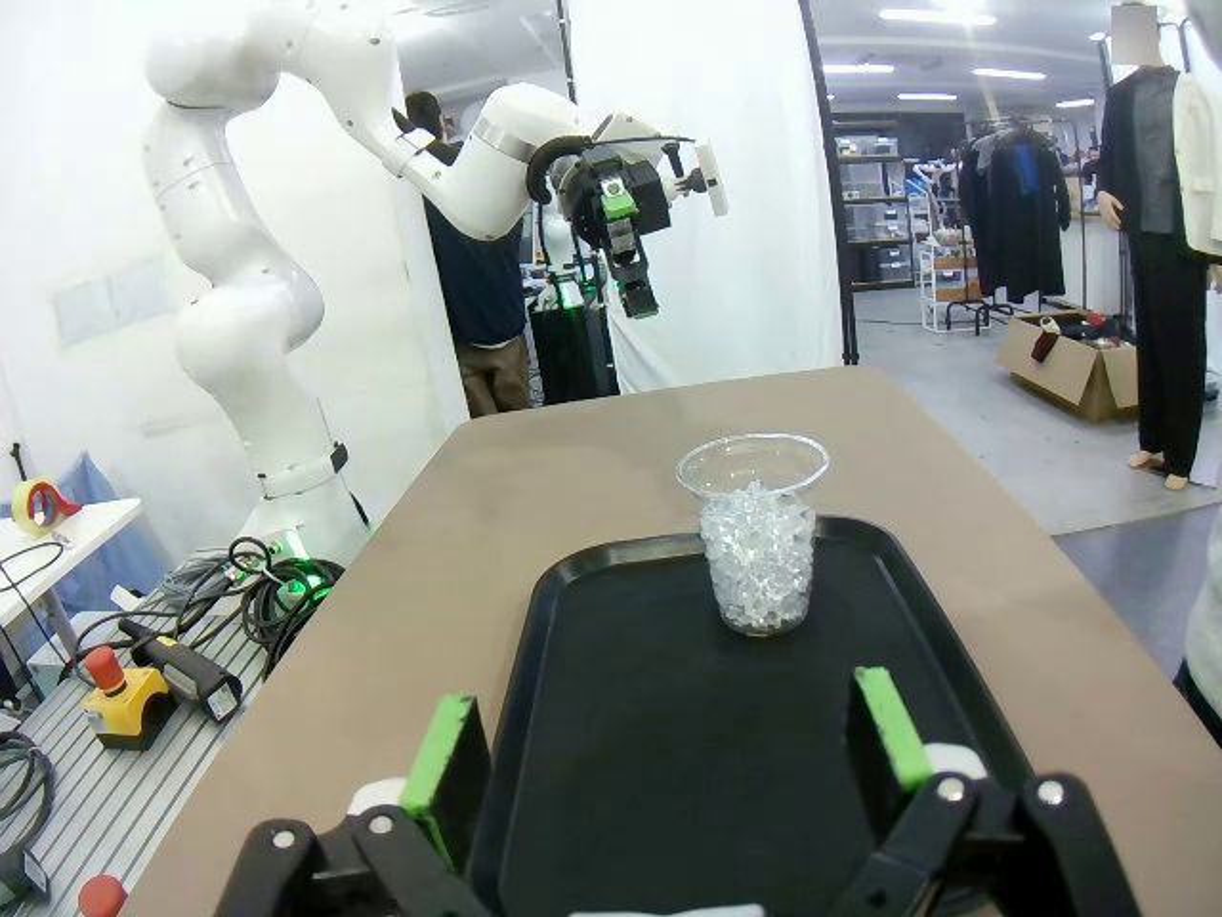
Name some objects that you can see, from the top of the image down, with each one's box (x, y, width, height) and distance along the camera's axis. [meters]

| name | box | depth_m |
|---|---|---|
| mannequin | [1098, 6, 111, 485] | 1.677 |
| black jacket | [1098, 69, 88, 170] | 1.749 |
| black jacket | [426, 143, 101, 203] | 2.059 |
| blue cloth | [1016, 143, 23, 54] | 3.081 |
| cardboard box | [999, 309, 139, 113] | 2.460 |
| clear plastic cup | [676, 434, 155, 202] | 0.381 |
| blue cloth | [0, 453, 166, 197] | 1.921 |
| yellow tape roll | [11, 480, 71, 57] | 0.920 |
| black tray | [470, 518, 561, 399] | 0.343 |

